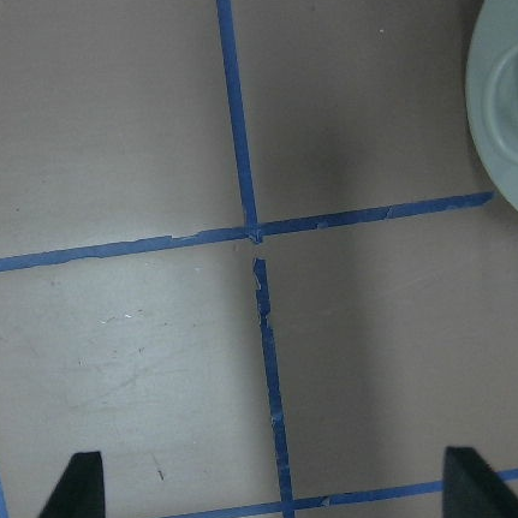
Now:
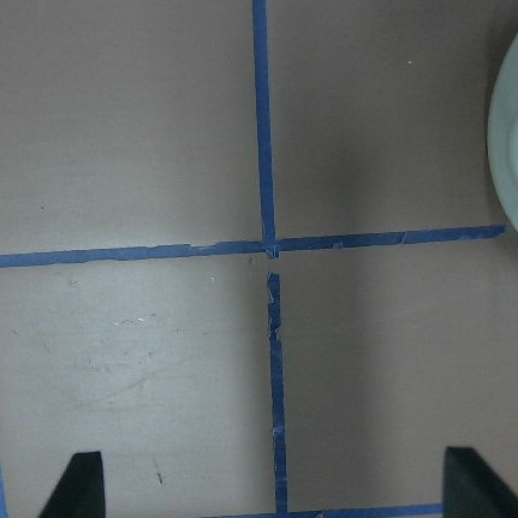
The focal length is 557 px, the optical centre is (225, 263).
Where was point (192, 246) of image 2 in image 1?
[174, 238]
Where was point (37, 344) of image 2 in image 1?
[25, 349]
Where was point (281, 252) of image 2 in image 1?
[265, 237]
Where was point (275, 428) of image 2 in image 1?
[273, 416]
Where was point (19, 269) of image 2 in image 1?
[0, 274]
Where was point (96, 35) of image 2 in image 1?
[57, 28]
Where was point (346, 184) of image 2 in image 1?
[326, 162]
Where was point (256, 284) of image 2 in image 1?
[242, 271]
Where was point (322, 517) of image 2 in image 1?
[329, 502]
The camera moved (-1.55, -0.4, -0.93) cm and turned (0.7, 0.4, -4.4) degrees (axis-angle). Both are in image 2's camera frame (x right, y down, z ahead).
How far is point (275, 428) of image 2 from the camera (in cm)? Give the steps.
Same point in image 1: (273, 416)
Lens distortion: small
Without the rotation = (273, 416) rotated by (-0.7, -0.4, 4.4) degrees = (257, 426)
Parallax in x = 257 - 275 = -18 px
Pixels from centre = 257 - 225 = 32 px
Depth = (focal length * move right - pixels from centre * move ahead) / parallax = (557 * (-1.55) - 32 * (-0.93)) / (-18) = (-863.35 - (-29.76)) / (-18) = -833.59 / (-18) = 46.3 cm
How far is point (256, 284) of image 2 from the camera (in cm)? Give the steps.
Same point in image 1: (242, 271)
Lens distortion: small
Without the rotation = (242, 271) rotated by (-0.7, -0.4, 4.4) degrees = (237, 279)
Parallax in x = 237 - 256 = -19 px
Pixels from centre = 237 - 225 = 12 px
Depth = (focal length * move right - pixels from centre * move ahead) / parallax = (557 * (-1.55) - 12 * (-0.93)) / (-19) = (-863.35 - (-11.16)) / (-19) = -852.19 / (-19) = 44.9 cm
